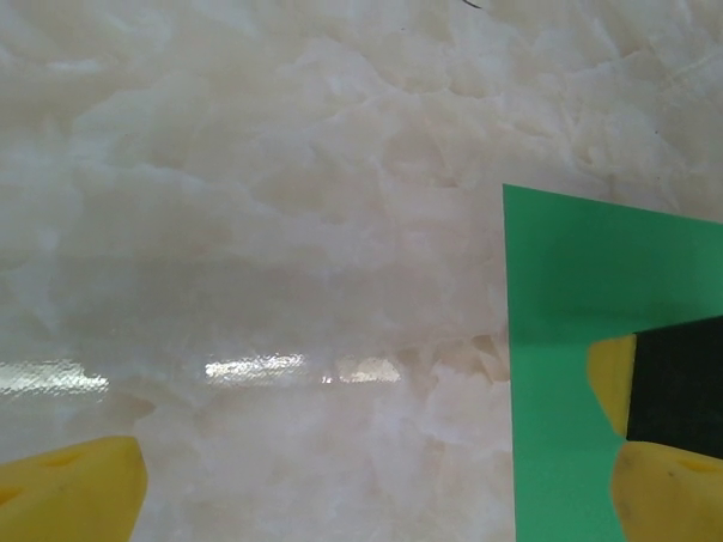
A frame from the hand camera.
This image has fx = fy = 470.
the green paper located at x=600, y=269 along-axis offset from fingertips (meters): 0.145
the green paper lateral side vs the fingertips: right
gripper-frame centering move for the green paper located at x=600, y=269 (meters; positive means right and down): 0.110, 0.021
